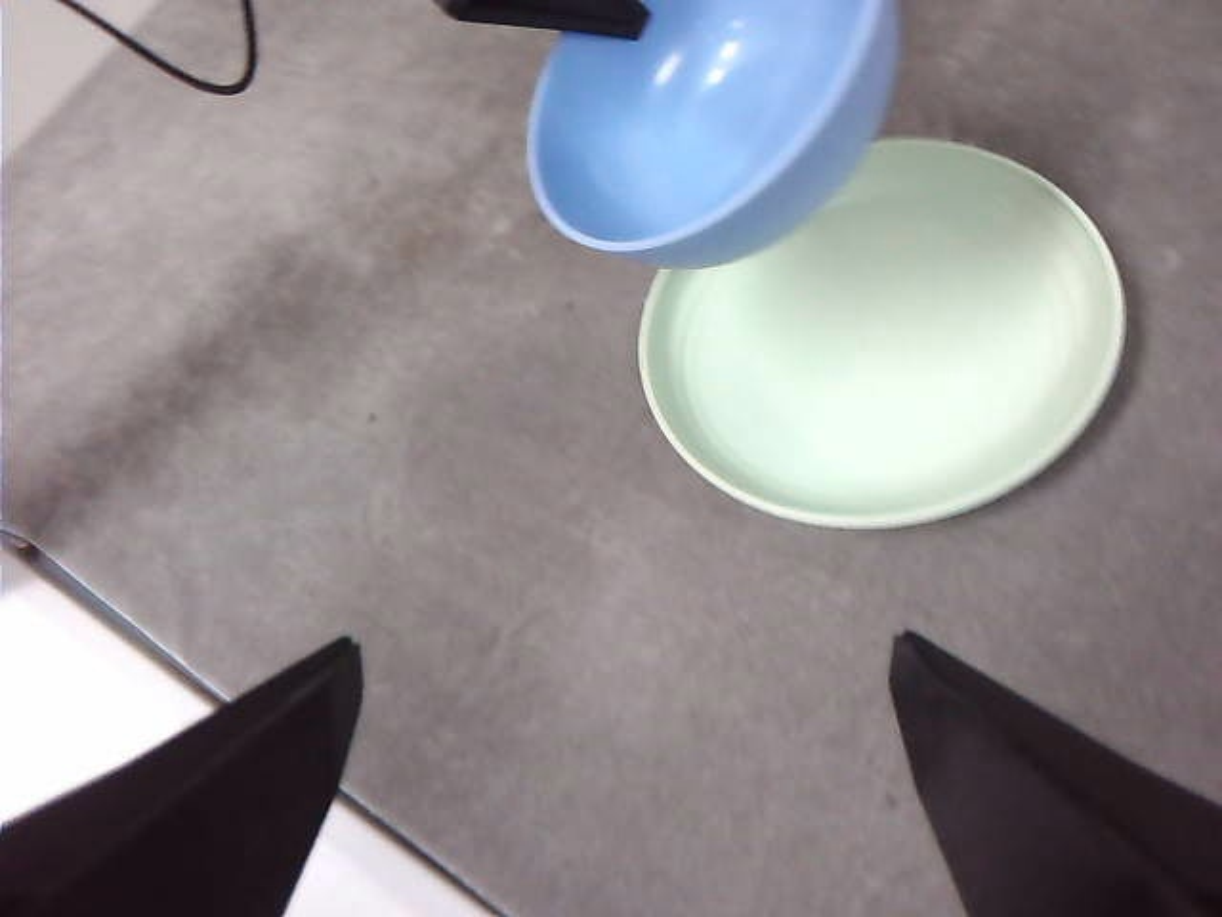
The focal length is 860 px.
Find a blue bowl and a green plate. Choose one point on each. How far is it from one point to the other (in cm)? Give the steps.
Blue bowl: pixel (690, 142), depth: about 34.7 cm
Green plate: pixel (881, 371), depth: about 38.3 cm
Difference across the image: about 12.5 cm
Depth difference = 38.3 - 34.7 = 3.6 cm
Distance = sqrt(difference across the image^2 + depth difference^2) = sqrt(12.5^2 + 3.6^2) = 13.0 cm
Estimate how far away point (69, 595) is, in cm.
47.3
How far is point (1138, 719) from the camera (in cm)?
29.9
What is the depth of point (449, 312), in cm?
48.2
